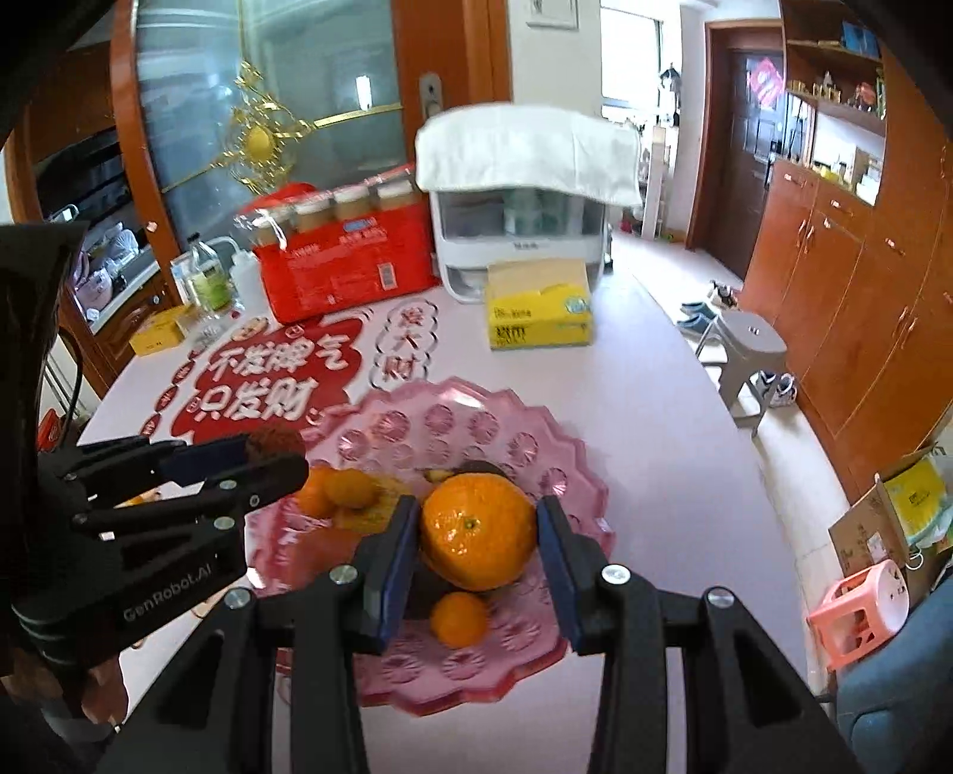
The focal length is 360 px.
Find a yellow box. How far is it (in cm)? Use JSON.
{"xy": [537, 302], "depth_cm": 43.7}
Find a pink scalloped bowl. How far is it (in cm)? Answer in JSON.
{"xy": [422, 425], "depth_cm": 33.6}
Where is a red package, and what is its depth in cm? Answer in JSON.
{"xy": [375, 256], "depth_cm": 51.5}
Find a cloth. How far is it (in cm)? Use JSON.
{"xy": [494, 146], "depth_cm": 36.2}
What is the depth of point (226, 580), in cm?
7.5
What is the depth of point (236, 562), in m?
0.08
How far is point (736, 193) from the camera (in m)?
1.86
